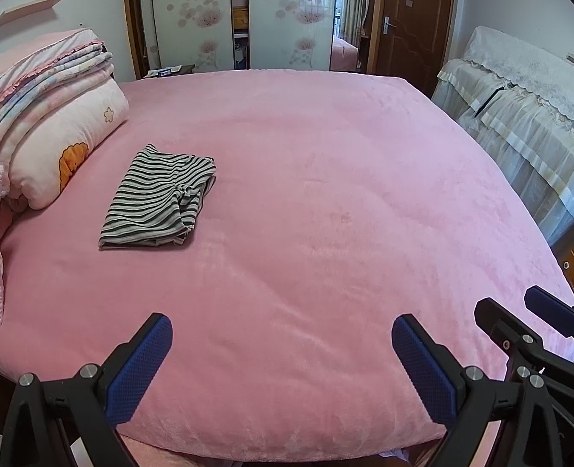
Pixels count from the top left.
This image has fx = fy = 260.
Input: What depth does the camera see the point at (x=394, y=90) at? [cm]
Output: ~116 cm
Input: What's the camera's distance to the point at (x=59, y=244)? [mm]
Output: ~424 mm
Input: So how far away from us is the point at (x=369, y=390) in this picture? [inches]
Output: ~11 in
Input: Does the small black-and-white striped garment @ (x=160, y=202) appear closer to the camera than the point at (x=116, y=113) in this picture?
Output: yes
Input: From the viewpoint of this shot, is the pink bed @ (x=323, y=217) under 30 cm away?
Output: no
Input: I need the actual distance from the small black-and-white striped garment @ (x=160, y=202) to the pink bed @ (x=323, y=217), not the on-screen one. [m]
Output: ~0.31 m
